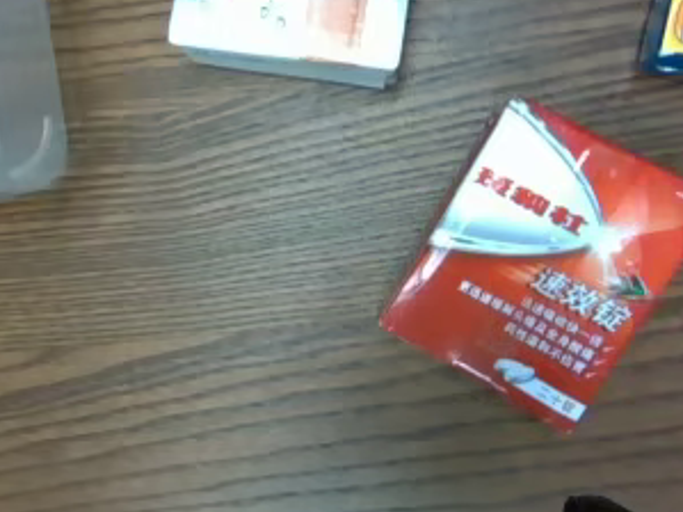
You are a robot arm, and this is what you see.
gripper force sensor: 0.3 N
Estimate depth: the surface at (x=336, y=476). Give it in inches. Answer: 11.6 inches
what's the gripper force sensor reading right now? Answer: the gripper force sensor reads 0.3 N.
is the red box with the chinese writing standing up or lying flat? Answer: lying flat
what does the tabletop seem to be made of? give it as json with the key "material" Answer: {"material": "wood"}
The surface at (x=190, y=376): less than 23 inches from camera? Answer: yes
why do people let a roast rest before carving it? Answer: resting lets the juices settle back into the meat so it stays moist when it's cut.
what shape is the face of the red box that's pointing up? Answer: it's a rectangle.
